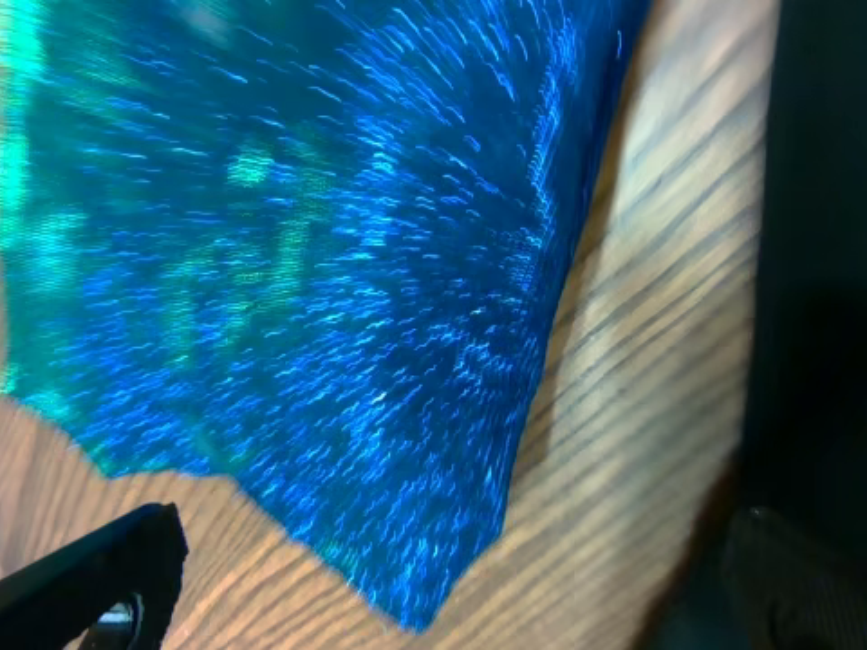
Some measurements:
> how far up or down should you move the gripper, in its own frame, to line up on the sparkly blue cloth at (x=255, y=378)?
1.4 in down
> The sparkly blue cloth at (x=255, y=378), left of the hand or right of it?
left
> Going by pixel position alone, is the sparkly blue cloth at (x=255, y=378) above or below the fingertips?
above
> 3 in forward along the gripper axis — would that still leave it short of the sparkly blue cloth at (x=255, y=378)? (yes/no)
yes
